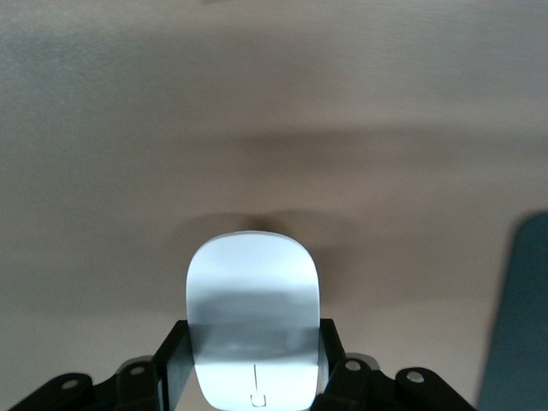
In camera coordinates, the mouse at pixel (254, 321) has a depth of 5.8 in.
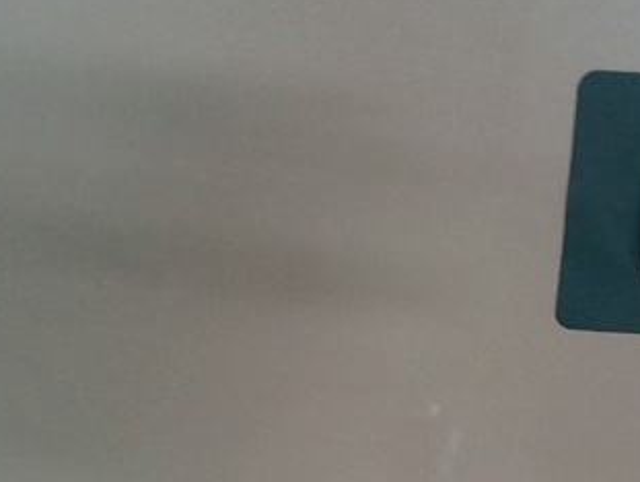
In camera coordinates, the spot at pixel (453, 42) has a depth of 18.3 in.
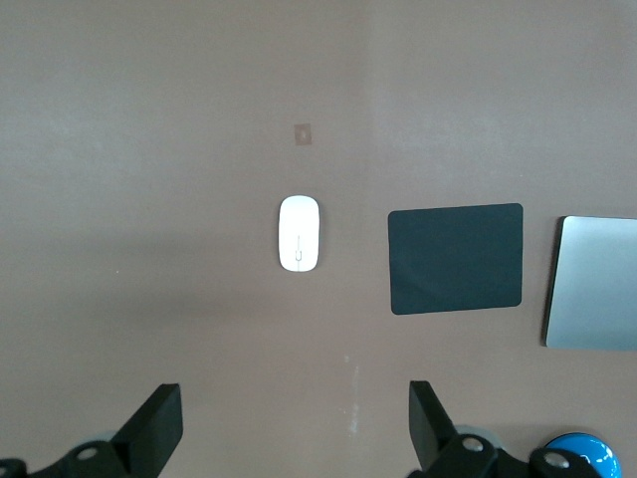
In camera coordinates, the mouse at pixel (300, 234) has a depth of 22.4 in.
